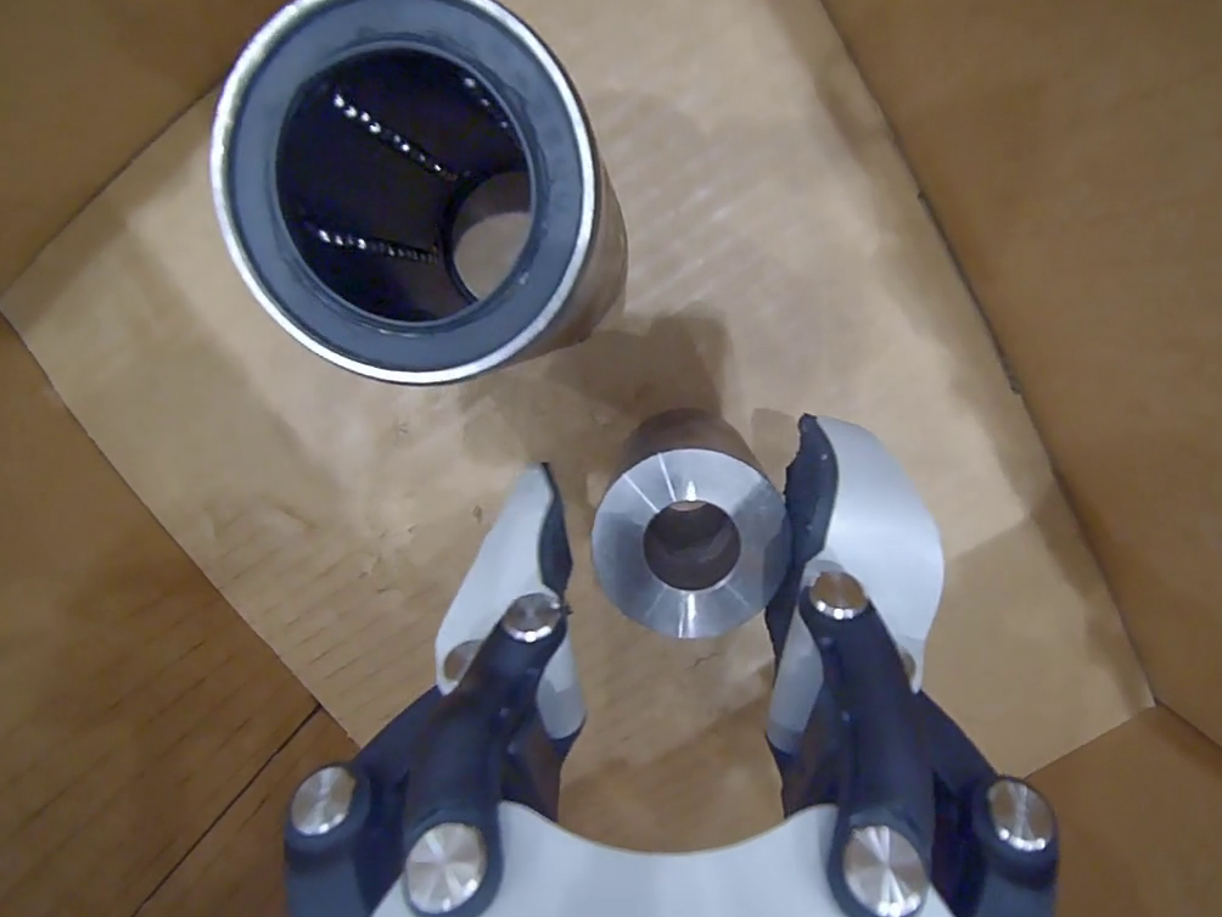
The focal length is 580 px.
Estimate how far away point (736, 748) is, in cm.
17.6
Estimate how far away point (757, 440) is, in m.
0.15
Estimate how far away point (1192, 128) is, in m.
0.07
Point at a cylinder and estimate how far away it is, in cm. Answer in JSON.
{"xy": [415, 203], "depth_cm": 11.6}
